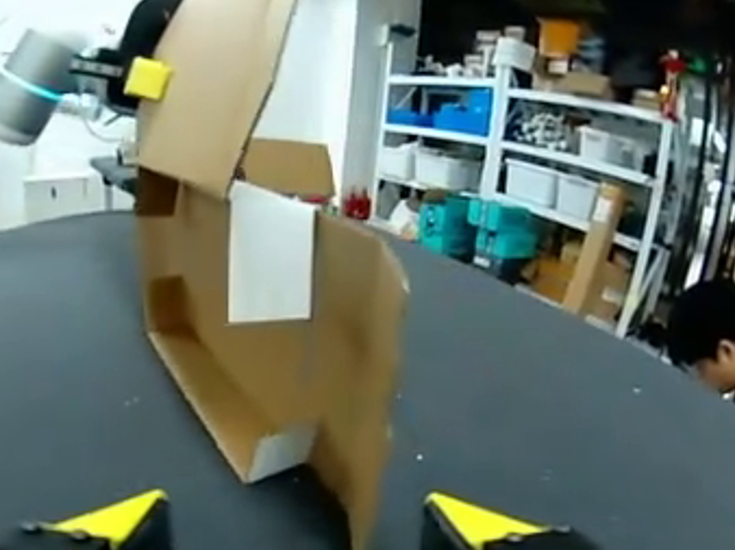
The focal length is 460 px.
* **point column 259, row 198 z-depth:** 6.8 in.
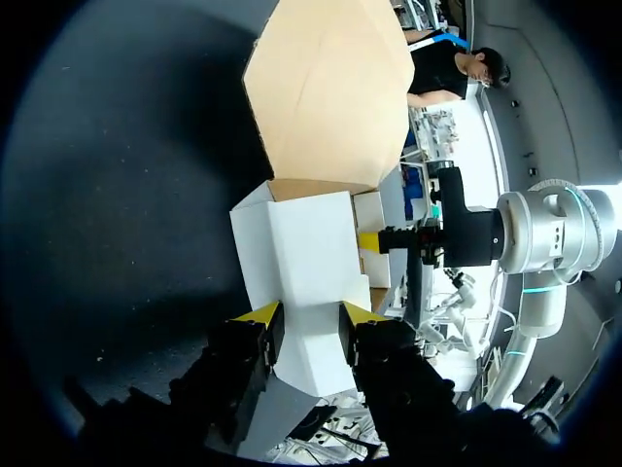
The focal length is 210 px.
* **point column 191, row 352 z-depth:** 3.4 in.
